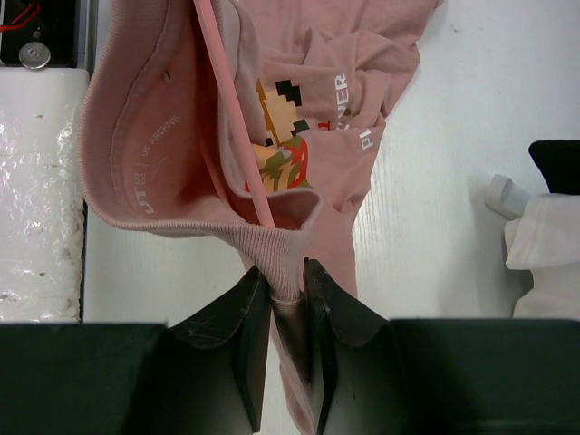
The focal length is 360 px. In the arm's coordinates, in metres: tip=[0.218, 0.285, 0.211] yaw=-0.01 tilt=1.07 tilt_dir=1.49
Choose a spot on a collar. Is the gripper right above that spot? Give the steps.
Collar: pixel (272, 249)
Spot straight below the gripper: (286, 266)
Gap right in the picture ≈ -0.009 m
Gap up in the picture ≈ 0.003 m
Picture right, in the arm's axes = (cos(yaw), sin(yaw)) = (cos(-0.01), sin(-0.01)) = (1.000, -0.010)
Picture up, in the arm's axes = (-sin(yaw), cos(yaw)) = (0.010, 1.000)
Move = gap right × picture right + gap up × picture up = -0.009 × (1.000, -0.010) + 0.003 × (0.010, 1.000) = (-0.009, 0.003) m
Goal = tip + move = (0.218, 0.285) + (-0.009, 0.003) = (0.209, 0.288) m
Distance to move = √((-0.009)² + 0.003²) = 0.009 m
Lined up (within 0.02 m)? 0.009 < 0.02, so yes
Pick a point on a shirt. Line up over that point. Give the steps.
Shirt: pixel (337, 136)
Spot straight below the gripper: (286, 266)
Gap right in the picture ≈ 0.070 m
Gap up in the picture ≈ 0.139 m
Picture right, in the arm's axes = (cos(yaw), sin(yaw)) = (cos(-0.01), sin(-0.01)) = (1.000, -0.010)
Picture up, in the arm's axes = (-sin(yaw), cos(yaw)) = (0.010, 1.000)
Move = gap right × picture right + gap up × picture up = 0.070 × (1.000, -0.010) + 0.139 × (0.010, 1.000) = (0.071, 0.138) m
Goal = tip + move = (0.218, 0.285) + (0.071, 0.138) = (0.289, 0.423) m
Distance to move = √(0.071² + 0.138²) = 0.155 m
Lined up to begin with (within 0.02 m)? 0.155 ≥ 0.02, so no
